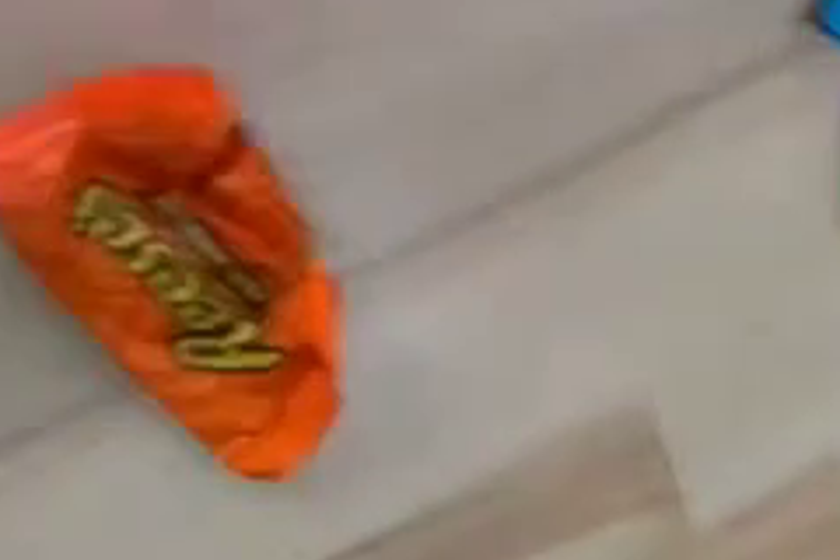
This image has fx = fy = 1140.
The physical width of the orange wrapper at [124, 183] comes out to 45 mm.
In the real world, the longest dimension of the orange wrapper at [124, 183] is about 73 mm.
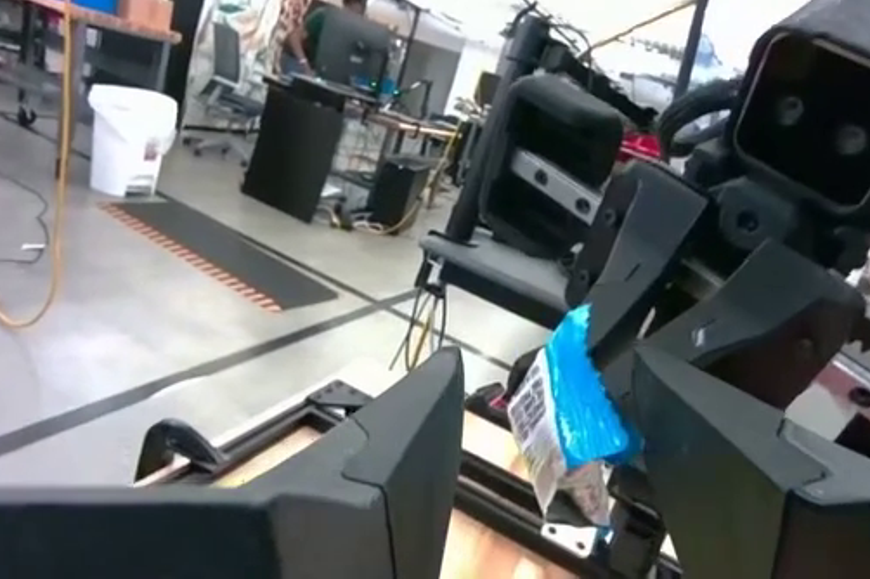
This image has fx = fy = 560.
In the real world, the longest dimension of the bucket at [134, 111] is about 641 mm.
